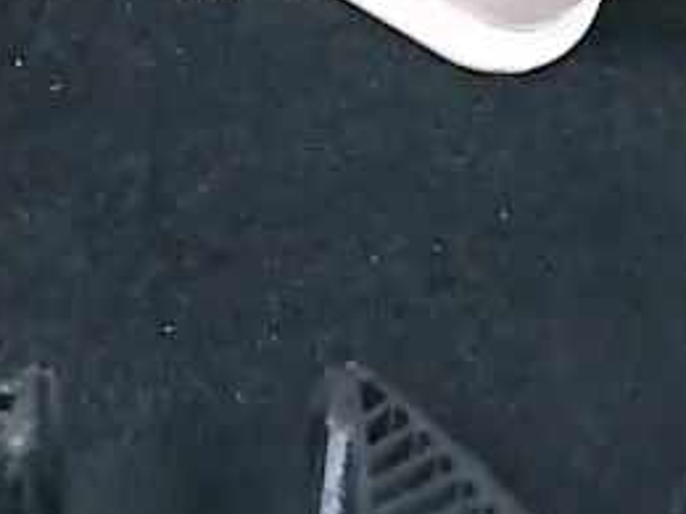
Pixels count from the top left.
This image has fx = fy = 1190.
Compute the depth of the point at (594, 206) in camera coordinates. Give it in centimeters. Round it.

Looks like 19 cm.

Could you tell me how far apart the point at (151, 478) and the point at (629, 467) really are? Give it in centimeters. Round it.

About 7 cm apart.

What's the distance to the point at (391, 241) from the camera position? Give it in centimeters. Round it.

18 cm from the camera.

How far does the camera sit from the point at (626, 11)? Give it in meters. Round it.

Somewhere near 0.20 m.

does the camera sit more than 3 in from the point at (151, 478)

Yep

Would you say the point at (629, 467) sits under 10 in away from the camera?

Yep

